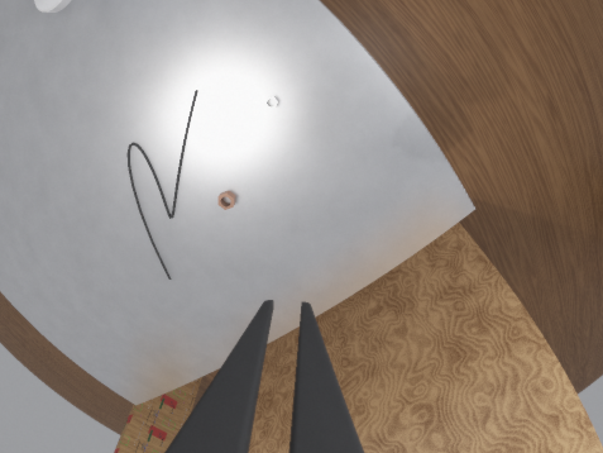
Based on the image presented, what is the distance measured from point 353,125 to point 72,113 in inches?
14.62

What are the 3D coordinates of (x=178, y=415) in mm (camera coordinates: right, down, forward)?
(-678, 1043, 1282)

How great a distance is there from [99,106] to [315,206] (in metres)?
0.309

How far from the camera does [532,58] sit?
2.357 feet

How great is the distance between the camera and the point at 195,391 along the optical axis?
1.473 metres

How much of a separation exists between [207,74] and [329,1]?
72.1 cm

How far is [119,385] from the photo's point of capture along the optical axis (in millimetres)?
629

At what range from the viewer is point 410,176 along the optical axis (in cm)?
31.9

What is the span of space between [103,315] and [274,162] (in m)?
0.476

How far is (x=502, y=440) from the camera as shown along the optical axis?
298 mm

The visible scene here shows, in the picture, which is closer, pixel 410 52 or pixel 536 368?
pixel 536 368

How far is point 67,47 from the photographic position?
247mm

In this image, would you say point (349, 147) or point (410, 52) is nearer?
point (349, 147)

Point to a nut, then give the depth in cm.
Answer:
(225, 204), 34.3 cm

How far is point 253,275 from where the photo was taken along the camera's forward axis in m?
0.398

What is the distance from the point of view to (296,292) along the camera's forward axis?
0.409 metres

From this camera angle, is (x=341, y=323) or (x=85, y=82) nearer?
(x=85, y=82)

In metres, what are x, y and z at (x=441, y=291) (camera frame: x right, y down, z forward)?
(0.338, 0.158, 0.638)
